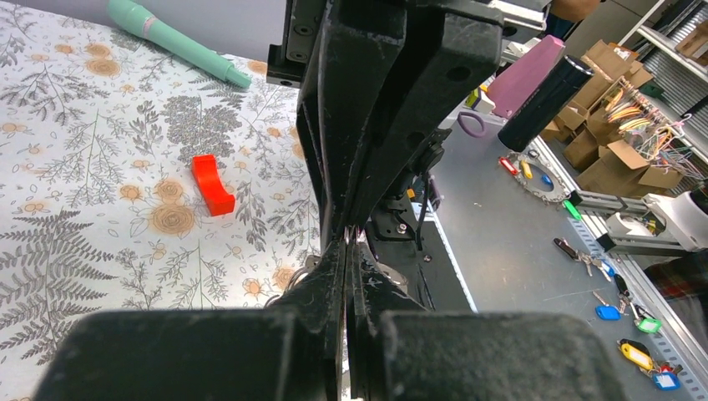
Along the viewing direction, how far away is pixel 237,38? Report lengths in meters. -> 0.652
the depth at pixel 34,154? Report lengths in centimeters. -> 37.9
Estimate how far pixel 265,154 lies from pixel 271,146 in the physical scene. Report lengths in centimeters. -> 2.2
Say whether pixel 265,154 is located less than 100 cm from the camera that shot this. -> Yes
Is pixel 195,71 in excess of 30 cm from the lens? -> Yes
